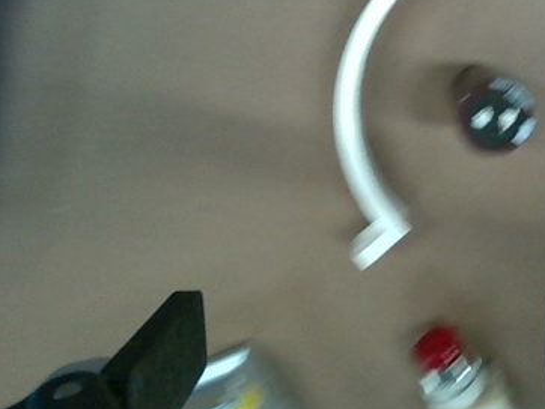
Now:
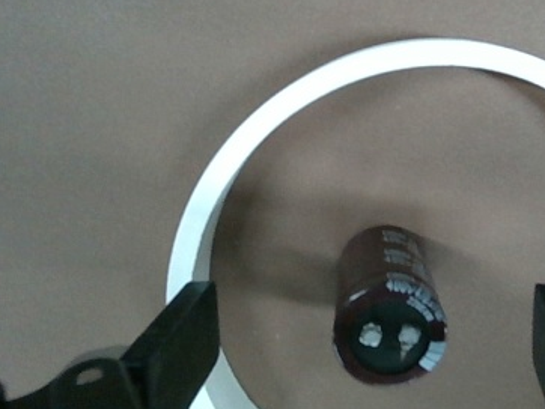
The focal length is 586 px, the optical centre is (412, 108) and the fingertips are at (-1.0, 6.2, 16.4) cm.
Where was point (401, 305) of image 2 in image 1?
[500, 98]
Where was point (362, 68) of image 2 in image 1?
out of view
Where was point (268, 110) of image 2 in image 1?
out of view
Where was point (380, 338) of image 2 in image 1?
[487, 119]
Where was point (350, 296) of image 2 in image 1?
[462, 98]
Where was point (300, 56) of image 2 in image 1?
out of view
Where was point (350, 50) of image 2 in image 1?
out of view
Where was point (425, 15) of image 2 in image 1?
out of view
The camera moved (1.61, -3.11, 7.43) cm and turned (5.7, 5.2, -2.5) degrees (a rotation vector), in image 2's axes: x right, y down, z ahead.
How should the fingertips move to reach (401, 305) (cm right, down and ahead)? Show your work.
Same point in image 1: (500, 98)
Lens distortion: small
Without the rotation = (500, 98) rotated by (-5.7, -5.2, 2.5) degrees = (445, 159)
Parallax in y = 159 - 305 = -146 px
Pixels from centre = 159 - 108 = 51 px
Depth = (focal length * move down - pixels from centre * move ahead) / parallax = (586 * (-3.11) - 51 * 7.43) / (-146) = (-1822.46 - 378.93) / (-146) = -2201.39 / (-146) = 15.1 cm
Right of the camera = (x - centre x) * depth / focal length = (401 - 412) * 15.1 / 586 = -0.3 cm
Down from the camera = (y - centre y) * depth / focal length = (305 - 108) * 15.1 / 586 = 5.1 cm
From the fingertips = (right, down, depth) - fingertips = (-0.3, 5.1, 15.1) - (-1.0, 6.2, 16.4) = (0.7, -1.1, -1.3) cm
Between the fingers? maybe
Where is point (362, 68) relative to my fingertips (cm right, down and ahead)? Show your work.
Same point in image 1: out of view, so can't triangulate
Depth ~ 16.1 cm
Right of the camera = (x - centre x) * depth / focal length = (362 - 412) * 16.1 / 586 = -1.4 cm
Down from the camera = (y - centre y) * depth / focal length = (68 - 108) * 16.1 / 586 = -1.1 cm
From the fingertips = (right, down, depth) - fingertips = (-1.4, -1.1, 16.1) - (-1.0, 6.2, 16.4) = (-0.4, -7.3, -0.3) cm
Between the fingers? no
